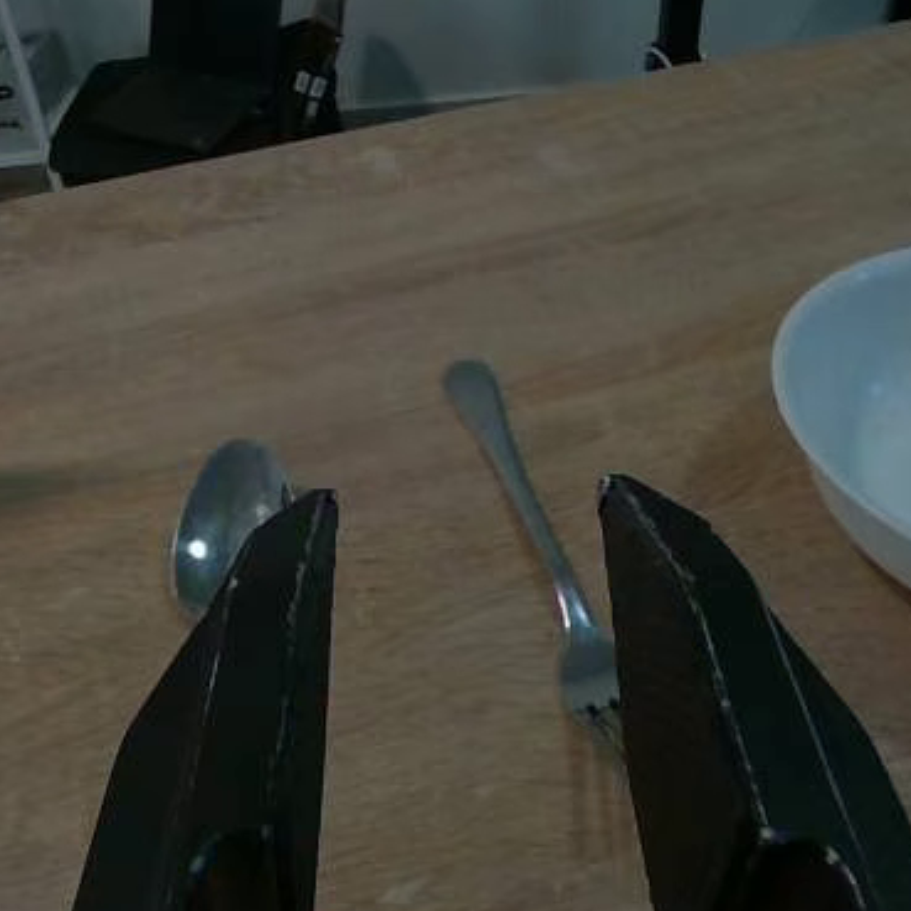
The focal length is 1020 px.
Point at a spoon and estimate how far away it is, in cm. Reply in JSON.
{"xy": [225, 519], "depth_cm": 30.1}
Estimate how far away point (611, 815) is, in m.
0.24
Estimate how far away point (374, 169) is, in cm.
50.1
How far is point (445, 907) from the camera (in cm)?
22.6
